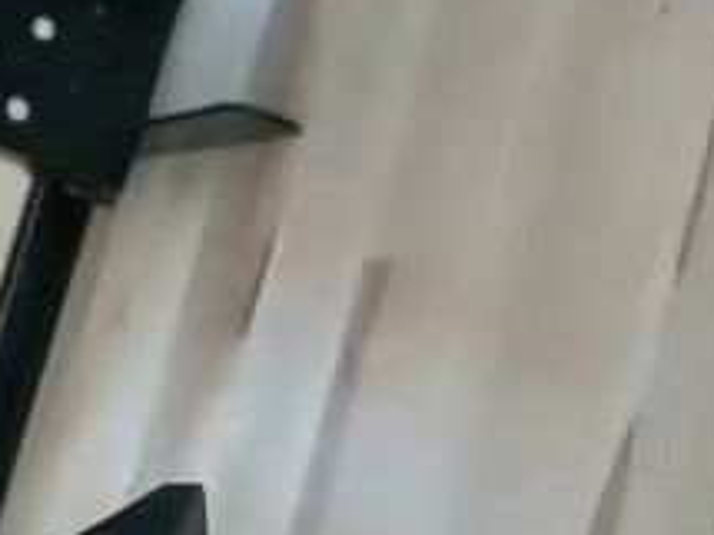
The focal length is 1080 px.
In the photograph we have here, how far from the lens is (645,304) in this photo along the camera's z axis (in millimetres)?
194

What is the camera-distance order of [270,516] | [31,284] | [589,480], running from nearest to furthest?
[589,480] < [270,516] < [31,284]

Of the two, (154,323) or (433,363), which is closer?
(433,363)

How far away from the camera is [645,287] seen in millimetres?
195

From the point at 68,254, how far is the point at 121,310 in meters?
0.058

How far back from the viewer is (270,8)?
35.1 cm

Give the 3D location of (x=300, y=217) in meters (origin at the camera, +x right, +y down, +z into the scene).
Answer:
(-0.015, -0.013, 0.297)

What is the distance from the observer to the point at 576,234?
0.213 metres

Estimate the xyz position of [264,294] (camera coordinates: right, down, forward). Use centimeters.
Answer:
(-2.6, 0.8, 30.0)

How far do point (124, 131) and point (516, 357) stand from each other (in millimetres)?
175

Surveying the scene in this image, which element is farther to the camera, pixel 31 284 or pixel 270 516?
pixel 31 284

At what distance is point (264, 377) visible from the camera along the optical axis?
0.942 feet

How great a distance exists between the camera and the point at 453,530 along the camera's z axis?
21.3cm

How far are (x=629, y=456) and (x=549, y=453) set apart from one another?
19 mm

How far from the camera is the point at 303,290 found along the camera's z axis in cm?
28.4

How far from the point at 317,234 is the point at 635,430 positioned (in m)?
0.124

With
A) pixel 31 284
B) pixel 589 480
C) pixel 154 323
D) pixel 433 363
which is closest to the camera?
pixel 589 480

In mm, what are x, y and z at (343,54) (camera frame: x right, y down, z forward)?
(-4, -59, 306)

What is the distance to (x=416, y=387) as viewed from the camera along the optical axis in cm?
23.6

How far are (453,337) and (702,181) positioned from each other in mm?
64

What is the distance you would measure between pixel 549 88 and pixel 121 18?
0.159 metres

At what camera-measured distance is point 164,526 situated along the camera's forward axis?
0.302ft
